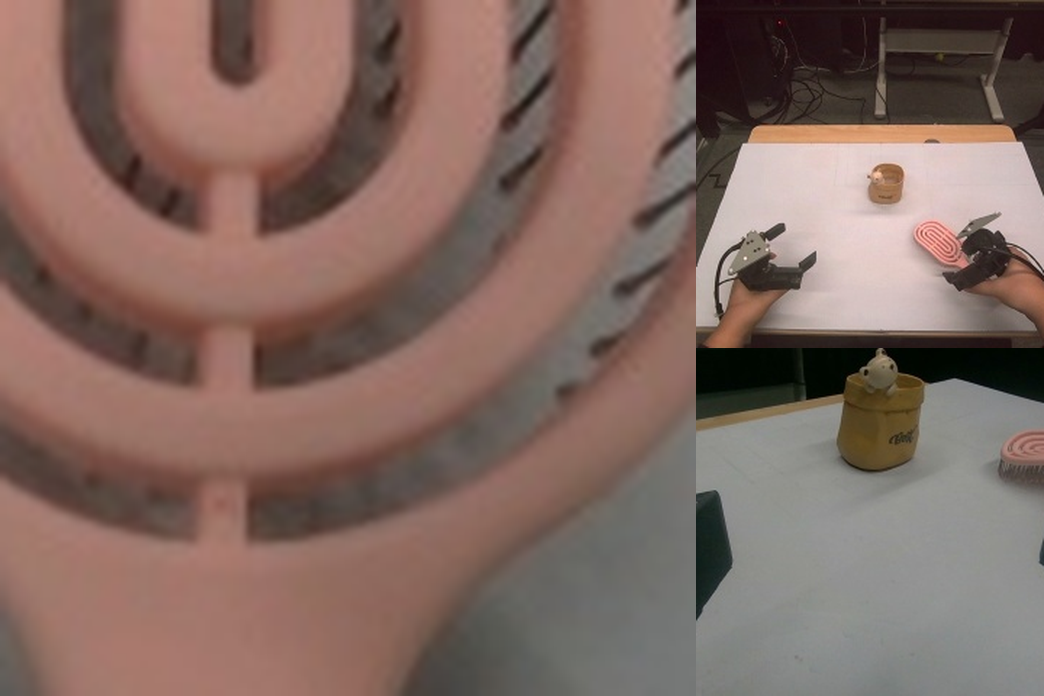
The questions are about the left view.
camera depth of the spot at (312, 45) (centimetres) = 10.1
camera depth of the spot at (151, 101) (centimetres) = 9.7
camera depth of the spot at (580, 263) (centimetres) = 10.1
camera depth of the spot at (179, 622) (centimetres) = 9.7
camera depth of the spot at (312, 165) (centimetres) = 10.6
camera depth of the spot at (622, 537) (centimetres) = 13.1
